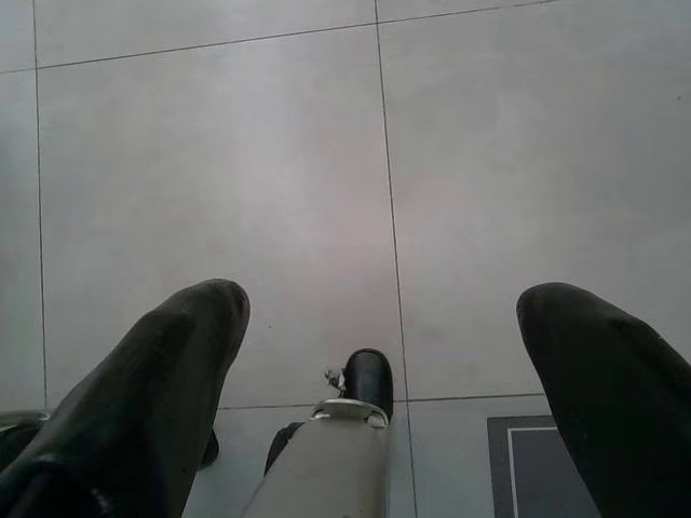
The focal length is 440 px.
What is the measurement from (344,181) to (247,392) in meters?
0.35

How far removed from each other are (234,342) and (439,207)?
0.57m

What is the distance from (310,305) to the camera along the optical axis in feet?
2.15

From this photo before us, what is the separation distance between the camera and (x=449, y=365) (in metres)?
0.64

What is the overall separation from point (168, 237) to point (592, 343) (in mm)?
688

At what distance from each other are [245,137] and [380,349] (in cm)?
38.5

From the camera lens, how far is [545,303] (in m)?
0.09

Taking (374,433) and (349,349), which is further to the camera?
(349,349)

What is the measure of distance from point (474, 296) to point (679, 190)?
1.071 ft

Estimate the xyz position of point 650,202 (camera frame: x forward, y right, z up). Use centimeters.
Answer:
(61.8, 43.5, 7.3)

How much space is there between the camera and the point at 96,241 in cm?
69.6

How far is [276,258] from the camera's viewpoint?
2.175 feet

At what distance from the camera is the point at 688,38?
2.035 ft

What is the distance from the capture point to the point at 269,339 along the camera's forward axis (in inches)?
26.01

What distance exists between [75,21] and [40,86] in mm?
122

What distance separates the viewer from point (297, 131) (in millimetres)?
666

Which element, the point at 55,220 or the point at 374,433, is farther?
the point at 55,220

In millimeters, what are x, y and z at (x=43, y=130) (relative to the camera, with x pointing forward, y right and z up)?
(711, -501, 204)

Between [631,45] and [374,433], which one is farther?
[631,45]

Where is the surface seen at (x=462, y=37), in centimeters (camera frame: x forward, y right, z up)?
(64.4, 17.3, 32.3)

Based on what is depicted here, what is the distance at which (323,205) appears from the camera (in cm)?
65.8
